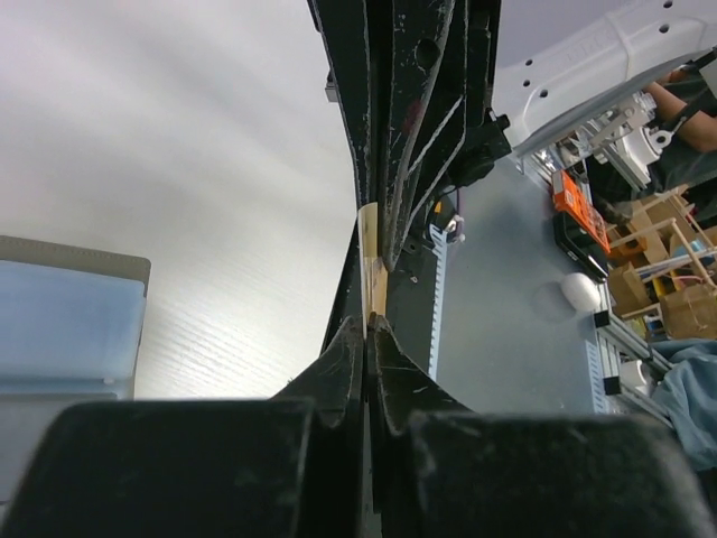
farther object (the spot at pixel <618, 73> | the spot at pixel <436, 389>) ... The spot at pixel <618, 73>.
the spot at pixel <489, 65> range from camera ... 18.5 cm.
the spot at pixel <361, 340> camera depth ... 11.7 cm.
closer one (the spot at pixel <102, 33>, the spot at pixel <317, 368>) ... The spot at pixel <317, 368>.
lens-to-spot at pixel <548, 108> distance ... 41.7 cm.
